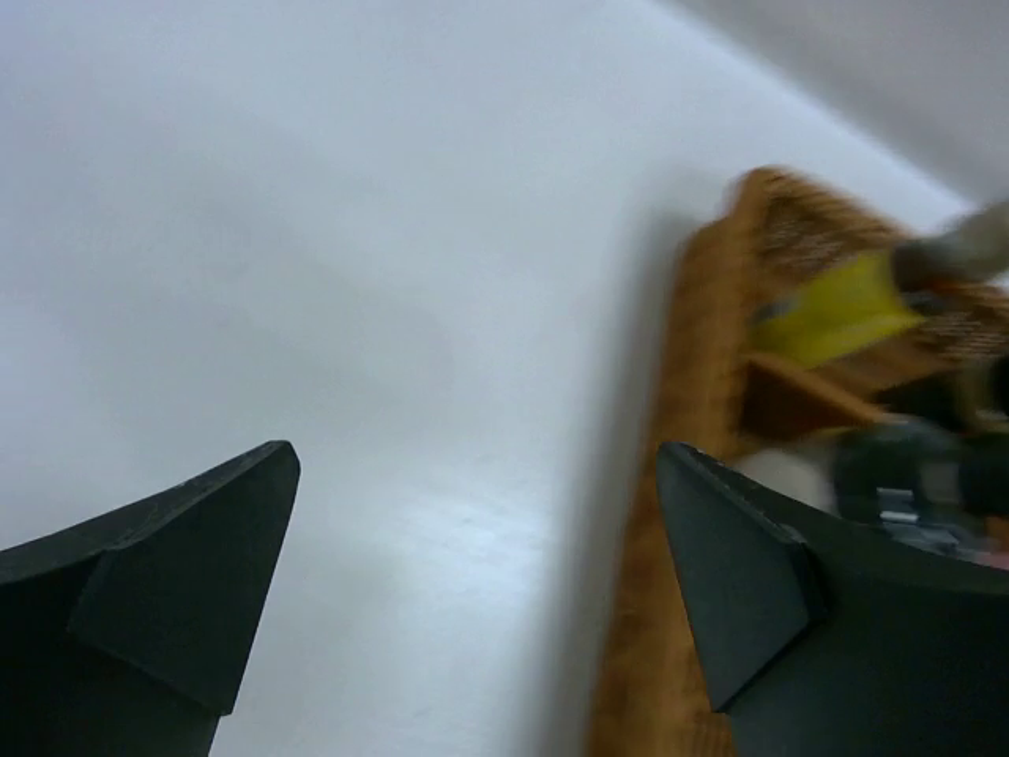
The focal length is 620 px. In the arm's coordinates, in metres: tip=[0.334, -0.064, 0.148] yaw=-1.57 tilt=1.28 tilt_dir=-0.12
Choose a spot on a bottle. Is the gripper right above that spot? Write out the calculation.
Bottle: pixel (877, 292)
Where the gripper would land: (362, 533)
Error right in the image ≈ 0.190 m
Error up in the image ≈ 0.095 m
Image right, in the arm's axes = (cos(yaw), sin(yaw)) = (cos(-1.57), sin(-1.57)) = (0.001, -1.000)
Image up, in the arm's axes = (-sin(yaw), cos(yaw)) = (1.000, 0.001)
Move = error right * image right + error up * image up = 0.190 * (0.001, -1.000) + 0.095 * (1.000, 0.001) = (0.095, -0.190) m
New position = tip + move = (0.334, -0.064) + (0.095, -0.190) = (0.429, -0.254) m
Distance to move = sqrt(0.095^2 + (-0.190)^2) = 0.212 m
Lined up (within 0.02 m)? 0.212 >= 0.02, so no
